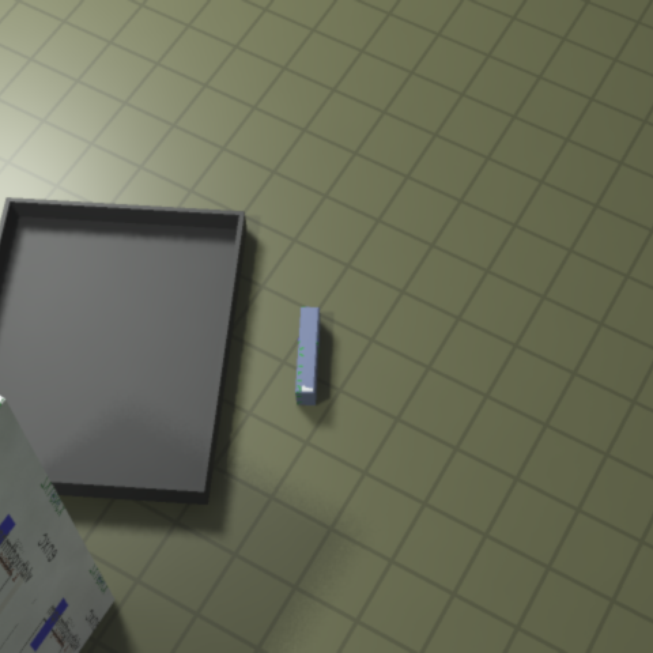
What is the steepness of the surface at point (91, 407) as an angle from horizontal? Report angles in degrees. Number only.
0
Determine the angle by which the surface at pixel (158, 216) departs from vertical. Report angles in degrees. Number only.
1
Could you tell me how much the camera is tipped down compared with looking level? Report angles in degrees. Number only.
61
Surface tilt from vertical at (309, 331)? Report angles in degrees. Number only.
89
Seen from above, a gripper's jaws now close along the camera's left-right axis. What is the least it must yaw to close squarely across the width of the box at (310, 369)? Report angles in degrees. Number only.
6
